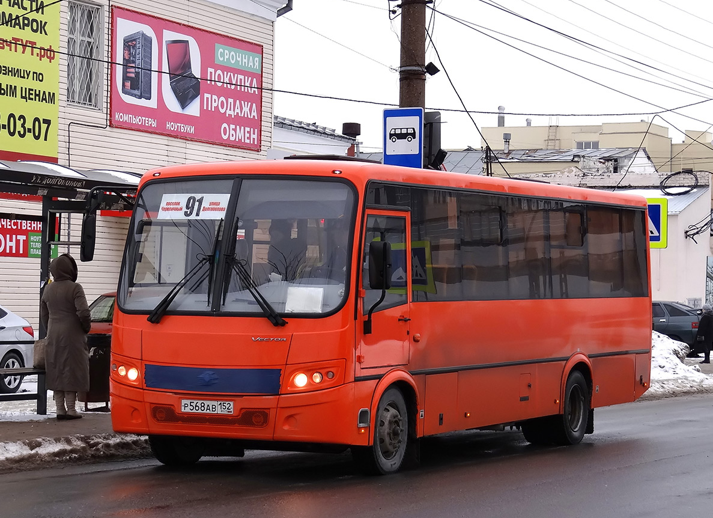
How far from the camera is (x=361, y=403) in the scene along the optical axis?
30.0 ft

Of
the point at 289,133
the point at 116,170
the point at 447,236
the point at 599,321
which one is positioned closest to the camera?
the point at 447,236

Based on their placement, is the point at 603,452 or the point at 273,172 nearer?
the point at 273,172

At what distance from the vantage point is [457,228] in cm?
1095

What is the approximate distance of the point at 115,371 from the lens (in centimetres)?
971

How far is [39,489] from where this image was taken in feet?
28.6

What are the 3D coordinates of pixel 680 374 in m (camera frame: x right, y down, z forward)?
(7.28, 2.60, 24.77)

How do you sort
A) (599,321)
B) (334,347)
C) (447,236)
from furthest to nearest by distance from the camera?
(599,321) > (447,236) > (334,347)

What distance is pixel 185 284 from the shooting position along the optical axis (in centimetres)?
944

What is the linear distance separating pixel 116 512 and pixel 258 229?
278 centimetres

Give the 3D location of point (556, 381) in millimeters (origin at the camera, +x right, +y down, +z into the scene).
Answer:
(2301, 1406, 12682)

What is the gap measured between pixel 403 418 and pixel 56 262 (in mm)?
4777

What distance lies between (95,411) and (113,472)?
4.00 m

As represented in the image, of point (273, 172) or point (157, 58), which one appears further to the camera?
point (157, 58)

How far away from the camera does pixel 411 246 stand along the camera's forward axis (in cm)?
1015

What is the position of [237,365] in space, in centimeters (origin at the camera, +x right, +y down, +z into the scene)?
(-97, 87, 903)

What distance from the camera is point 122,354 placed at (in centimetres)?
961

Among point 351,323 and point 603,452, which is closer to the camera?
point 351,323

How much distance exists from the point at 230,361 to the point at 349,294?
3.66 feet

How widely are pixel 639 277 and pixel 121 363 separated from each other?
25.5ft

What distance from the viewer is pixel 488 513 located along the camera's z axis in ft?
26.4

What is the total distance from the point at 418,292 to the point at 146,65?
14.4m

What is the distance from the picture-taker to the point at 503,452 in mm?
12486
